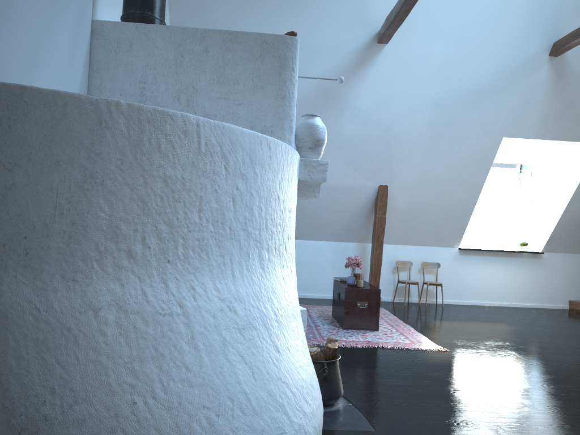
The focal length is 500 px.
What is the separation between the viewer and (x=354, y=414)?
10.6 feet

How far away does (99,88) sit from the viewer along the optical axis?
2.86m

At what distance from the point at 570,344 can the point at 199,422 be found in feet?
17.8

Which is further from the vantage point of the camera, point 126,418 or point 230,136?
point 230,136

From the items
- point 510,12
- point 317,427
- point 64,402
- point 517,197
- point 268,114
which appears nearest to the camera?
point 64,402

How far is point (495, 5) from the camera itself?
234 inches

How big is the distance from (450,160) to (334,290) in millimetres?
2591

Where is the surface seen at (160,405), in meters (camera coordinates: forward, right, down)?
(1.57, -0.41, 0.59)

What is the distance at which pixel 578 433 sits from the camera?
10.2 ft

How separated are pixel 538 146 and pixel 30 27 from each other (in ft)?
24.3

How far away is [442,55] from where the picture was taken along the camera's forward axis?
20.7 ft

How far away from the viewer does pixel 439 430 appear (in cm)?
304

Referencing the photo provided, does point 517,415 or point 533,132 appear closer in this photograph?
point 517,415

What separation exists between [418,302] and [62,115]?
7.23 m

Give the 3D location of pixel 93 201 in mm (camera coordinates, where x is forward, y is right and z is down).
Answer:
(1671, -655, -54)

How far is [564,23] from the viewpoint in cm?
608

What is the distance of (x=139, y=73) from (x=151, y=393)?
1.94m

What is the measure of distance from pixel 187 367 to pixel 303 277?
21.9 ft

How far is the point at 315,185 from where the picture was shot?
313cm

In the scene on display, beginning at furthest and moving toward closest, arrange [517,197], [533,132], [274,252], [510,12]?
[517,197] → [533,132] → [510,12] → [274,252]

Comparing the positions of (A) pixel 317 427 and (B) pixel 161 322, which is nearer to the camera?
(B) pixel 161 322

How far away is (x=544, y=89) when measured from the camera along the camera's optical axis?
6.63m

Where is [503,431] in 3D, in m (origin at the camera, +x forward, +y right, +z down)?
(3.08, 1.31, 1.31)
